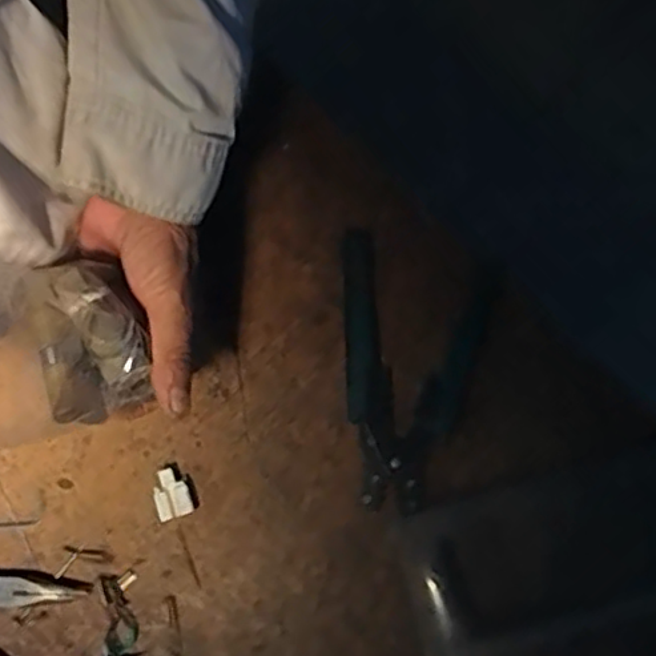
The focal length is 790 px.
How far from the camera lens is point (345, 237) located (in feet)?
1.757

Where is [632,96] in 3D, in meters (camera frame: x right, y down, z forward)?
(0.564, -0.433, 1.482)

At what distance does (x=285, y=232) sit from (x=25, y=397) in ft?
0.676

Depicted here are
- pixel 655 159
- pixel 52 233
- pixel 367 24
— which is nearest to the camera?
pixel 52 233

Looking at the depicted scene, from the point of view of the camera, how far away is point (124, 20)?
1.231 feet

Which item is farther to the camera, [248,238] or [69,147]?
[248,238]

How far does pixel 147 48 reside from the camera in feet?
1.243

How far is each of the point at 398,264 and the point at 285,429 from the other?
0.132 m

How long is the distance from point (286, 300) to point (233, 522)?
0.147 m

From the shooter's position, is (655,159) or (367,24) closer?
(655,159)

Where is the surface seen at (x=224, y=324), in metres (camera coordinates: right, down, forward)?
(-0.071, -0.004, 0.537)

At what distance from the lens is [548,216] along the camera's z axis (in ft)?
4.961

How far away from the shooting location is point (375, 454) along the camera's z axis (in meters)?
0.505

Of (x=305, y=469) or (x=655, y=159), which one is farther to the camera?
(x=655, y=159)

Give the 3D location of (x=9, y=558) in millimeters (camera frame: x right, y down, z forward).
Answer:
(-204, 146, 507)

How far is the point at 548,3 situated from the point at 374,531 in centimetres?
125.7

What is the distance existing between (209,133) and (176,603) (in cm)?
28.9

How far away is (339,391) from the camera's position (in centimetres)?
52.2

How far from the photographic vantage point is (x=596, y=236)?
1.433 m

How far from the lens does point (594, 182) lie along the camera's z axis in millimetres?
1438

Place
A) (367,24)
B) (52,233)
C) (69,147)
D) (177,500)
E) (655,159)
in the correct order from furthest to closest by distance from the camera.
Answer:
(367,24) > (655,159) > (177,500) > (52,233) > (69,147)

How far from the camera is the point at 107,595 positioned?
49.2 centimetres

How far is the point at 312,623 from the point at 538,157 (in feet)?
3.915
